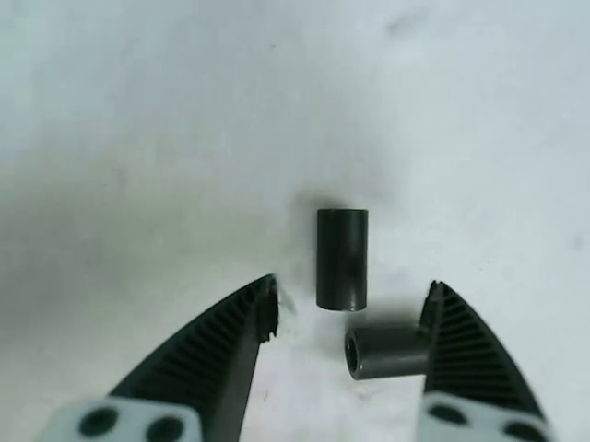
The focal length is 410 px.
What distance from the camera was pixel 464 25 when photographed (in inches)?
6.14

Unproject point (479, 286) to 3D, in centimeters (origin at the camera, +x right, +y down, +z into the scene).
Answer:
(6.8, 2.5, 16.2)

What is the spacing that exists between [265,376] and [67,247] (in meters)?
0.080

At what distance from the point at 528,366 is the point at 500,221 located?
0.060m

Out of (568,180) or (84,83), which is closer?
(84,83)

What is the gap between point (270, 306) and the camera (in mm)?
123

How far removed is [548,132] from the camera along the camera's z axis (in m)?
0.164

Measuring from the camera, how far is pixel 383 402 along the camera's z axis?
0.513 ft

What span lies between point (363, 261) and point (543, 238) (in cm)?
8.0

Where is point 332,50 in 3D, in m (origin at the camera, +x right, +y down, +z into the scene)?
(0.010, -0.061, 0.148)

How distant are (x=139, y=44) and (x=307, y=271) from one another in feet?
0.310

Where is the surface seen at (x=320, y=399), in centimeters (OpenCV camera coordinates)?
(0.6, 6.5, 15.2)

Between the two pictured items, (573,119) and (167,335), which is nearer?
(167,335)

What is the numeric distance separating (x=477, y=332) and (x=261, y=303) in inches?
2.24

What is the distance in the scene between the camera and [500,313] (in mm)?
164

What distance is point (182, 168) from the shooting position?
5.54 inches

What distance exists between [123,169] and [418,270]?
110 mm

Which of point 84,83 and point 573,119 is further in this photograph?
point 573,119

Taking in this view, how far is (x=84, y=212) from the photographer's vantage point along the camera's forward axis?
0.136 m

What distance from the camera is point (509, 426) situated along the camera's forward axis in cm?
7.5

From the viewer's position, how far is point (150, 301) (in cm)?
14.1
